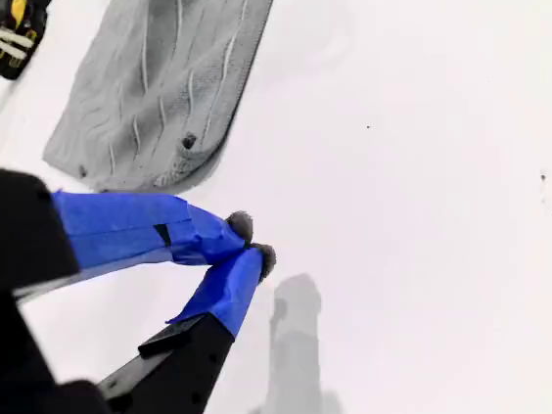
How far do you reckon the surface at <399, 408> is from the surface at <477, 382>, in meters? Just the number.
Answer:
0.024
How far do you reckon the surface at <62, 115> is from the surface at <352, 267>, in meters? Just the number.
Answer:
0.418
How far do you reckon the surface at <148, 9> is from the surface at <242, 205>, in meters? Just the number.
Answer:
0.222
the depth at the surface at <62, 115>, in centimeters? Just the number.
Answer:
46.8
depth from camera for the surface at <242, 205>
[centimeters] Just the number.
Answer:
20.6
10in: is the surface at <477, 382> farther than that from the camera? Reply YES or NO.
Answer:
NO.
